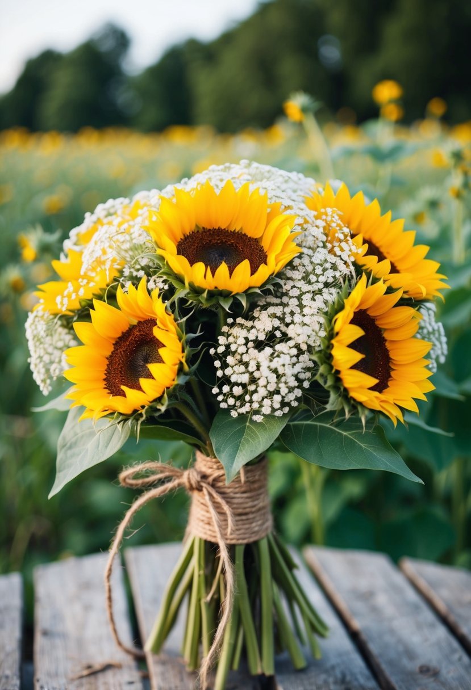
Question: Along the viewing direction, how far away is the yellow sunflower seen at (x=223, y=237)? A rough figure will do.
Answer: About 28 inches.

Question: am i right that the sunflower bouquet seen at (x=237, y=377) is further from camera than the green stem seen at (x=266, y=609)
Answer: no

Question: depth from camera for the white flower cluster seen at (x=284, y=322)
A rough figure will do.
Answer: About 28 inches from the camera.

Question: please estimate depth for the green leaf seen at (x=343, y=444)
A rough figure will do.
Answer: Approximately 28 inches.

